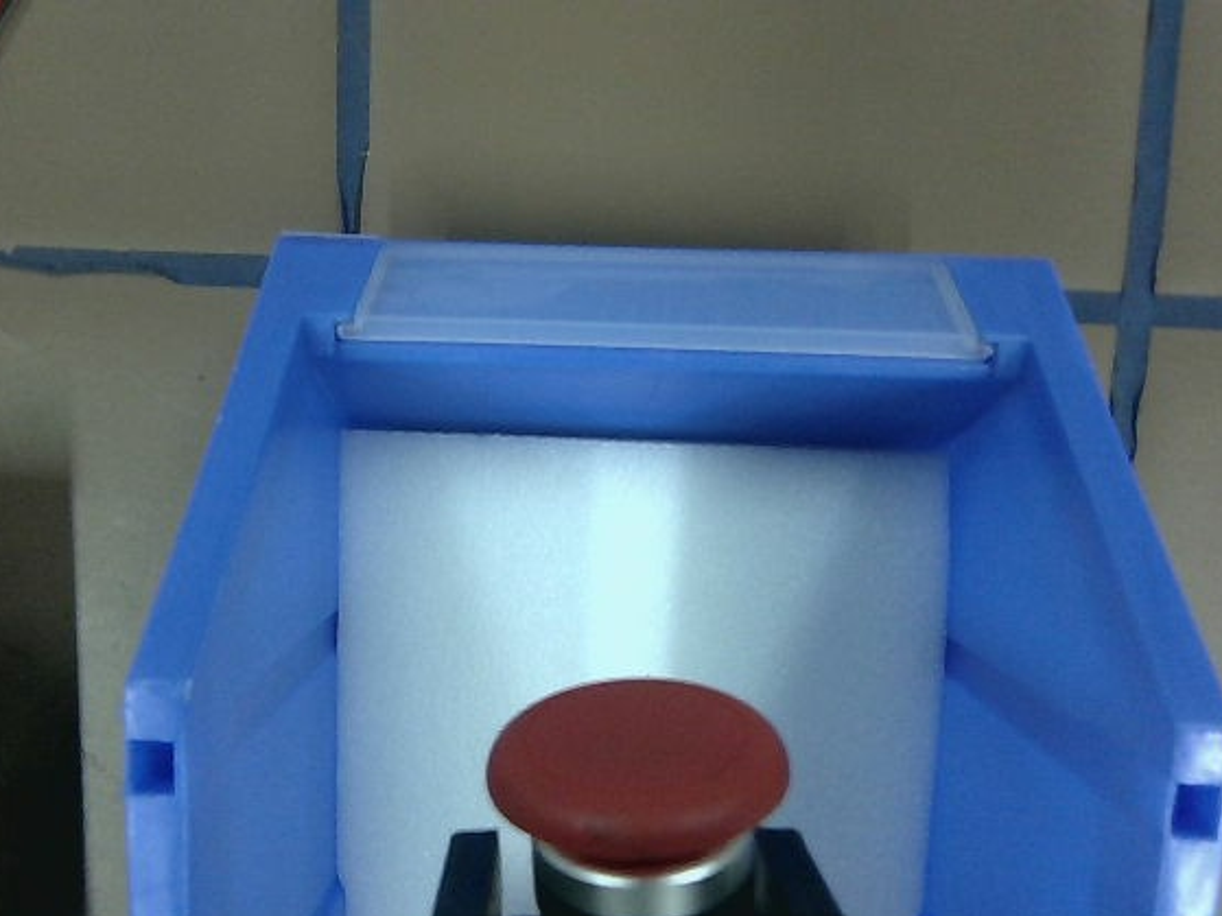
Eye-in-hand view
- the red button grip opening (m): 0.041
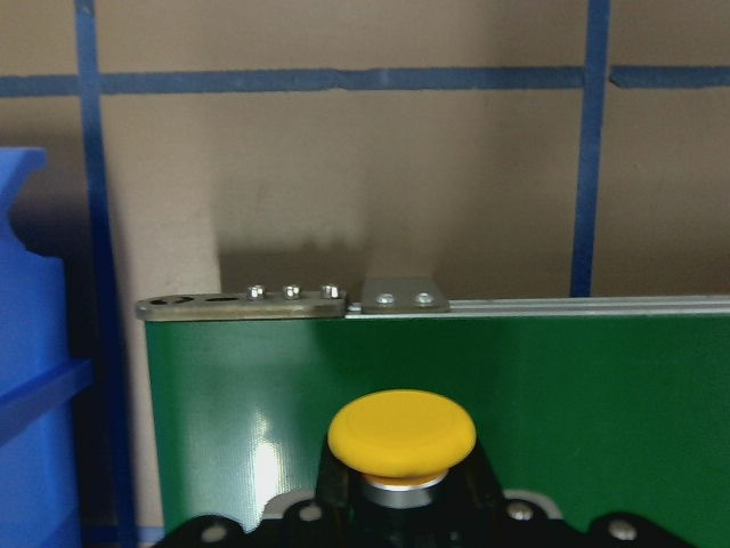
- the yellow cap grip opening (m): 0.038
